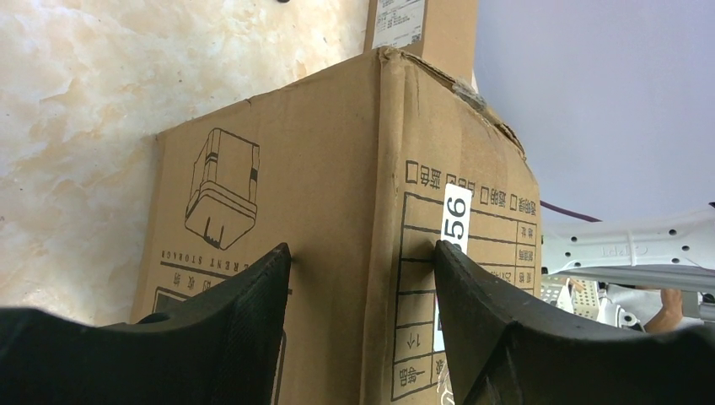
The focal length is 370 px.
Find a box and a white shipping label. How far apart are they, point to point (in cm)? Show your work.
Box: pixel (316, 166), depth ≈ 14.8 cm
White shipping label: pixel (393, 29), depth ≈ 44.3 cm
Difference in the image plane ≈ 20.4 cm
Depth difference = 44.3 - 14.8 = 29.5 cm
Distance = sqrt(difference in the image plane^2 + depth difference^2) = sqrt(20.4^2 + 29.5^2) = 35.9 cm
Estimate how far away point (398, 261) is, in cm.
12.9
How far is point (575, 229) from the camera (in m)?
0.49
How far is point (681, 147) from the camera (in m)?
0.61
